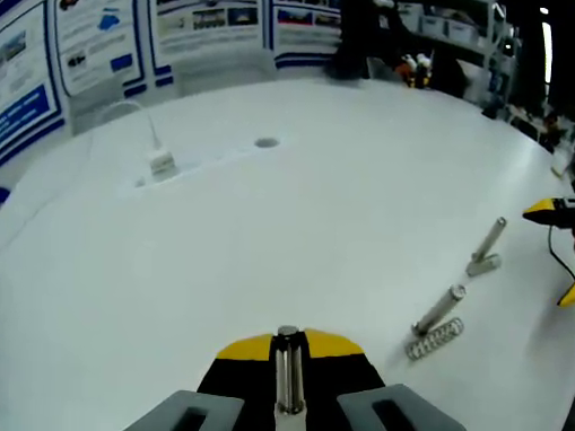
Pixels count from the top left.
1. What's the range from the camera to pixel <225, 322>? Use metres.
0.162 metres
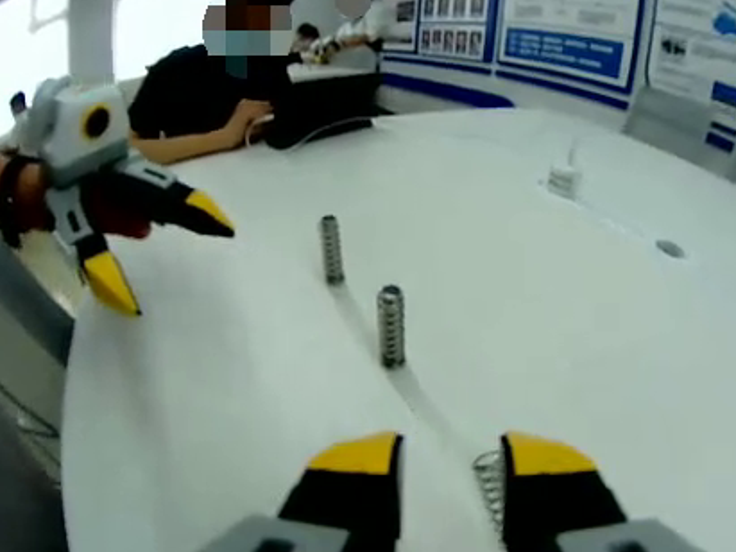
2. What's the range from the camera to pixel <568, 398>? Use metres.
0.197 metres
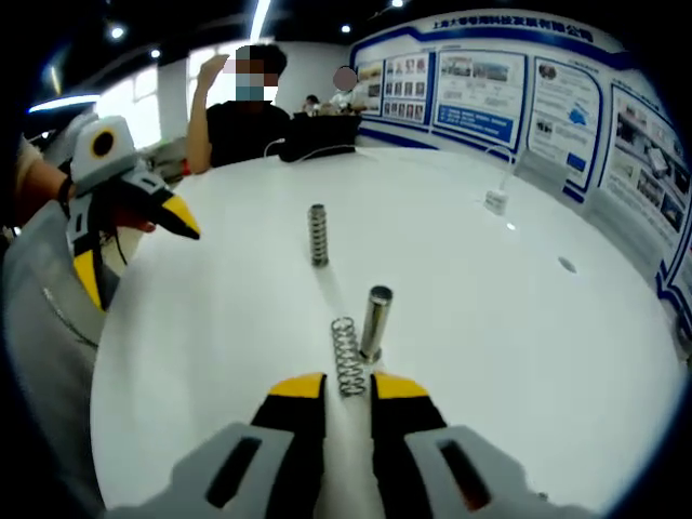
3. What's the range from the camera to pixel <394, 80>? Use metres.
2.461 metres
